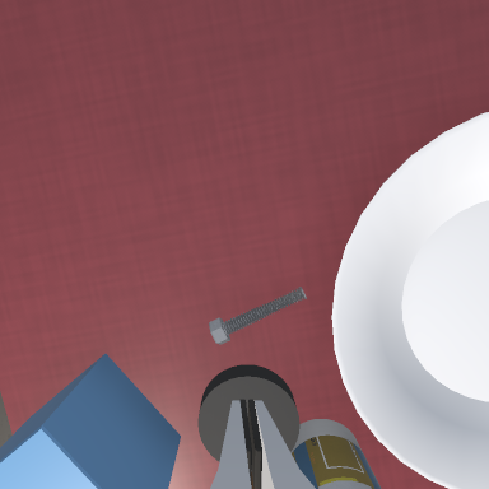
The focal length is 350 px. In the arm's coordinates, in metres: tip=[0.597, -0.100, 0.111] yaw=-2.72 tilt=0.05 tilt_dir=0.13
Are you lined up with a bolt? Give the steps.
Bolt: pixel (252, 315)
Where the gripper would land: (243, 338)
Offset right in the picture ≈ 0.005 m
Offset up in the picture ≈ 0.016 m
Picture right, in the arm's axes = (cos(yaw), sin(yaw)) = (cos(-2.72), sin(-2.72)) = (-0.912, -0.409)
Picture up, in the arm's axes = (-sin(yaw), cos(yaw)) = (0.409, -0.912)
Move = offset right × picture right + offset up × picture up = 0.005 × (-0.912, -0.409) + 0.016 × (0.409, -0.912) = (0.002, -0.017) m
Target = tip + move = (0.597, -0.100) + (0.002, -0.017) = (0.599, -0.117) m
Length of the move = √(0.002² + (-0.017)²) = 0.017 m
Lined up (within 0.02 m)? 0.017 < 0.02, so yes
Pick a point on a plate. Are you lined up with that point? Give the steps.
Plate: pixel (455, 306)
Where the gripper would land: (243, 338)
Offset right in the picture ≈ 0.115 m
Offset up in the picture ≈ 0.023 m
Picture right, in the arm's axes = (cos(yaw), sin(yaw)) = (cos(-2.72), sin(-2.72)) = (-0.912, -0.409)
Picture up, in the arm's axes = (-sin(yaw), cos(yaw)) = (0.409, -0.912)
Move = offset right × picture right + offset up × picture up = 0.115 × (-0.912, -0.409) + 0.023 × (0.409, -0.912) = (-0.095, -0.068) m
Target = tip + move = (0.597, -0.100) + (-0.095, -0.068) = (0.502, -0.168) m
Length of the move = √((-0.095)² + (-0.068)²) = 0.117 m
Lined up (within 0.02 m)? 0.117 ≥ 0.02, so no
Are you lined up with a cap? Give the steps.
Cap: pixel (246, 387)
Where the gripper would land: (243, 338)
Offset right in the picture ≈ 0.002 m
Offset up in the picture ≈ -0.023 m
Picture right, in the arm's axes = (cos(yaw), sin(yaw)) = (cos(-2.72), sin(-2.72)) = (-0.912, -0.409)
Picture up, in the arm's axes = (-sin(yaw), cos(yaw)) = (0.409, -0.912)
Move = offset right × picture right + offset up × picture up = 0.002 × (-0.912, -0.409) + (-0.023) × (0.409, -0.912) = (-0.011, 0.020) m
Target = tip + move = (0.597, -0.100) + (-0.011, 0.020) = (0.586, -0.080) m
Length of the move = √((-0.011)² + 0.020²) = 0.023 m
Lined up (within 0.02 m)? 0.023 ≥ 0.02, so no
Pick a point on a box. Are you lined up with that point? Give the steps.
Box: pixel (87, 439)
Where the gripper would land: (243, 338)
Offset right in the picture ≈ -0.068 m
Offset up in the picture ≈ -0.025 m
Picture right, in the arm's axes = (cos(yaw), sin(yaw)) = (cos(-2.72), sin(-2.72)) = (-0.912, -0.409)
Picture up, in the arm's axes = (-sin(yaw), cos(yaw)) = (0.409, -0.912)
Move = offset right × picture right + offset up × picture up = -0.068 × (-0.912, -0.409) + (-0.025) × (0.409, -0.912) = (0.052, 0.051) m
Target = tip + move = (0.597, -0.100) + (0.052, 0.051) = (0.649, -0.049) m
Length of the move = √(0.052² + 0.051²) = 0.073 m
Lined up (within 0.02 m)? 0.073 ≥ 0.02, so no
